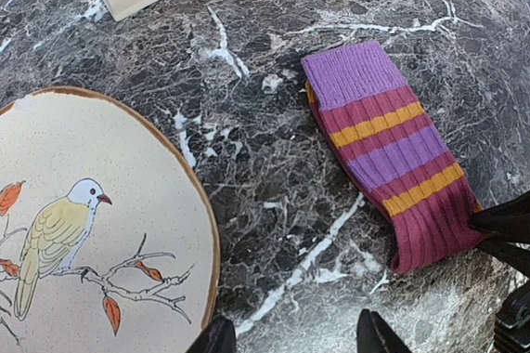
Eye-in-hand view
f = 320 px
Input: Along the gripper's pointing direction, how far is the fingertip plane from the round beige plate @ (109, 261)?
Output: 5 centimeters.
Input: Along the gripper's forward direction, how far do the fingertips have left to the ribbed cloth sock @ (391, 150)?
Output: 13 centimeters.
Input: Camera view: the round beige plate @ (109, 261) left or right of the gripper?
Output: Left.
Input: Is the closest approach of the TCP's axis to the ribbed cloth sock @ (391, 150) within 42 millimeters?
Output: No.
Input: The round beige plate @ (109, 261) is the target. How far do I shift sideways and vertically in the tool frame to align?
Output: Left by 10 centimeters; down by 3 centimeters.
